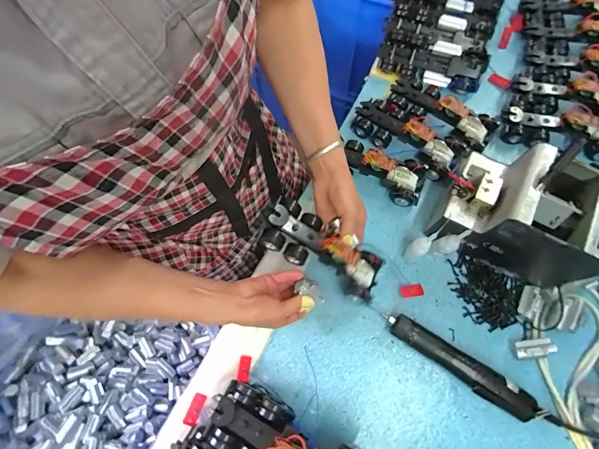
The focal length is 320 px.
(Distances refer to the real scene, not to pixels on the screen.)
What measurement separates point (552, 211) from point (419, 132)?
8.62 inches

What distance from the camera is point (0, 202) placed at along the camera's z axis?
17.5 centimetres

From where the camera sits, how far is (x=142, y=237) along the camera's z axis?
1.321 ft

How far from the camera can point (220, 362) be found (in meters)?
0.454

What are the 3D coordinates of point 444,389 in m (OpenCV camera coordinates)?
(0.200, 0.228, 0.439)

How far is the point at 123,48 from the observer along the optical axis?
0.537 ft

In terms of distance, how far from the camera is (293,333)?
47.0cm

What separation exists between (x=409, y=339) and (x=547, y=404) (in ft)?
0.647

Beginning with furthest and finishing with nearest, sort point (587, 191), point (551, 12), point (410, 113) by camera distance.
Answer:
point (551, 12) → point (410, 113) → point (587, 191)

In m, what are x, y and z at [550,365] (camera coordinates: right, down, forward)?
(0.350, 0.197, 0.443)

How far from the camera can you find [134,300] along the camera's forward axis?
34.5cm

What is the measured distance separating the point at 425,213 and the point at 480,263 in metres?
0.113

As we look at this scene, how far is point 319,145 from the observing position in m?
0.410

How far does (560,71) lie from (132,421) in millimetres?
1080

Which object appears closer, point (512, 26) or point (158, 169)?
point (158, 169)

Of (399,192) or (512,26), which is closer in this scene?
(399,192)

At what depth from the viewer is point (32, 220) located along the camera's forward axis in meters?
0.193

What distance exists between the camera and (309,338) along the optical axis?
18.40 inches

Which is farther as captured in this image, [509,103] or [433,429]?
[509,103]

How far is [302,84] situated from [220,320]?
295 mm

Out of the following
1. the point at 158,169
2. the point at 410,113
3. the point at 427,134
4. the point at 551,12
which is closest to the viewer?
the point at 158,169

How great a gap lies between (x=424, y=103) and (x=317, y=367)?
478mm

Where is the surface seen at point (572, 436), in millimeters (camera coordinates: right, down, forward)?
(354, 275, 412)
